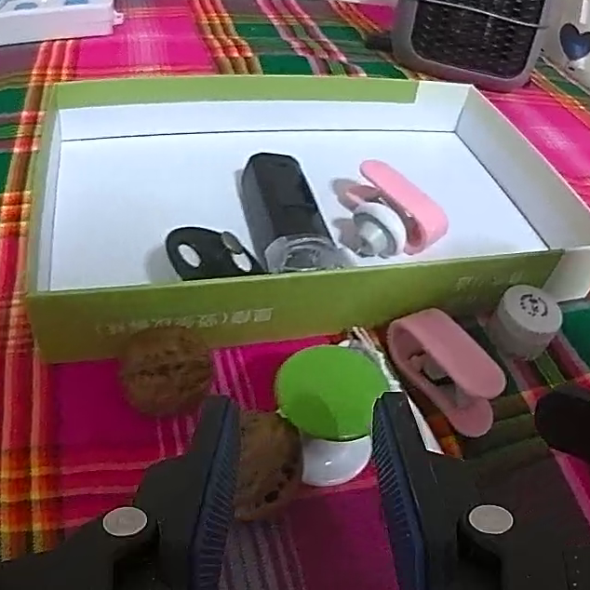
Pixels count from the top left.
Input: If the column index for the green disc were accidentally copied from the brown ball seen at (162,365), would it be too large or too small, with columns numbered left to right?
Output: Too small.
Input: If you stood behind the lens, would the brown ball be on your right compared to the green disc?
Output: No.
